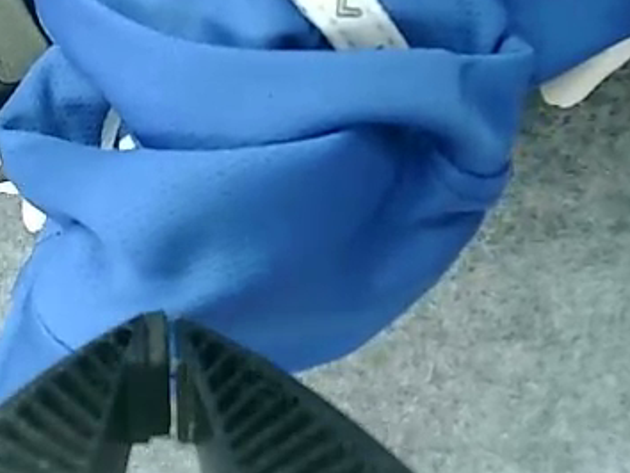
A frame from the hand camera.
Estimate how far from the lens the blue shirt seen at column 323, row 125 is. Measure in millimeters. About 120 mm.
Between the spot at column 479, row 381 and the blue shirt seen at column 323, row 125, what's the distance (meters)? Just about 0.115 m.
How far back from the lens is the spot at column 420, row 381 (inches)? Depth: 8.5 in.
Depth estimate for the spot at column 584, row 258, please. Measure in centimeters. 20.4 cm or so.
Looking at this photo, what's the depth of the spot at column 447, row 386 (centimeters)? About 21.4 cm.
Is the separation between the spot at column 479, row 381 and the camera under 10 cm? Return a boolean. False
